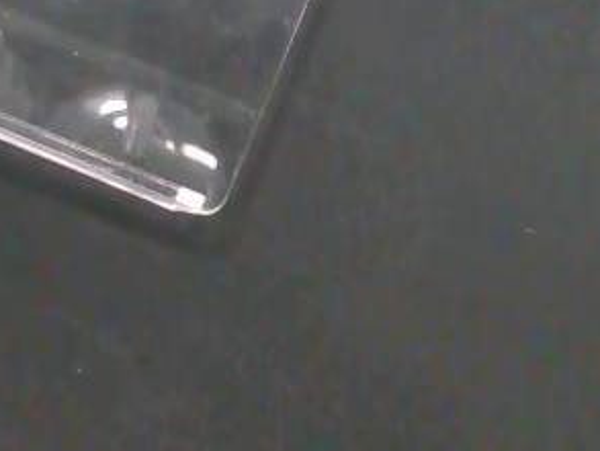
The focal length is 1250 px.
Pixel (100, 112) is 0 mm above the work surface.
